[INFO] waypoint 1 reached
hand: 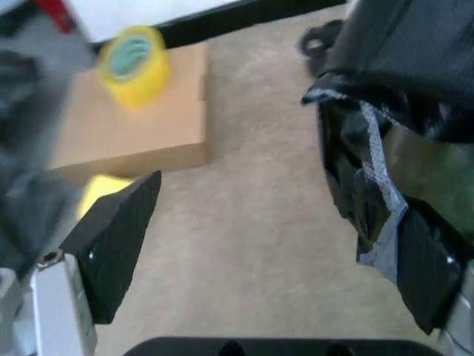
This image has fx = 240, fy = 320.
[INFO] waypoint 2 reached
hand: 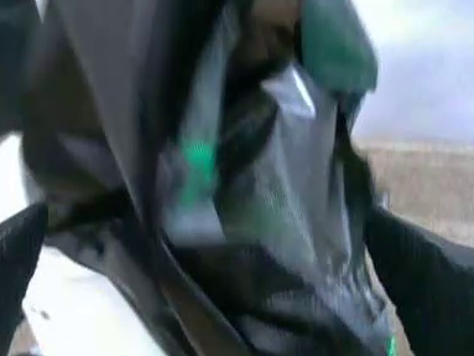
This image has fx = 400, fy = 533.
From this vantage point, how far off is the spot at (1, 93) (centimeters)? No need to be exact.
The depth at the spot at (1, 93) is 50 centimeters.
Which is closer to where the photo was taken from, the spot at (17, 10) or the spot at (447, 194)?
Looking at the spot at (17, 10) and the spot at (447, 194), the camera sits closer to the spot at (17, 10).
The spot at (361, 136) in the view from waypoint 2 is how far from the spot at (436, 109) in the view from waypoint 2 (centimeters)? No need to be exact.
The direct distance between the spot at (436, 109) in the view from waypoint 2 and the spot at (361, 136) in the view from waypoint 2 works out to 13 centimeters.
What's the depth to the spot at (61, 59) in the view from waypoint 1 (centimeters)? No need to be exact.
The camera sees the spot at (61, 59) in the view from waypoint 1 at a depth of 66 centimeters.
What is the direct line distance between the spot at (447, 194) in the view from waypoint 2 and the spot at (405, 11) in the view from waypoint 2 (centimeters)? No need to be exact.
Measured in 3D, the distance from the spot at (447, 194) in the view from waypoint 2 to the spot at (405, 11) in the view from waypoint 2 is 25 centimeters.
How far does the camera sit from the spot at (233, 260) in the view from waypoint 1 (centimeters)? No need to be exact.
The camera's distance to the spot at (233, 260) in the view from waypoint 1 comes out to 37 centimeters.
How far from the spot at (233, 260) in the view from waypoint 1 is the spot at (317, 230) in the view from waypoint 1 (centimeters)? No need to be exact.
The spot at (317, 230) in the view from waypoint 1 and the spot at (233, 260) in the view from waypoint 1 sit about 13 centimeters from each other.
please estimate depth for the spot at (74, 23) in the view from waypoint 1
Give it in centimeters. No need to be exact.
In camera coordinates, the spot at (74, 23) in the view from waypoint 1 has a depth of 70 centimeters.
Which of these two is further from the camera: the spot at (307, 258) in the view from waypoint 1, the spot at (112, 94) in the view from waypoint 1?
Seen from the camera, of the spot at (307, 258) in the view from waypoint 1 and the spot at (112, 94) in the view from waypoint 1 the further one is the spot at (112, 94) in the view from waypoint 1.
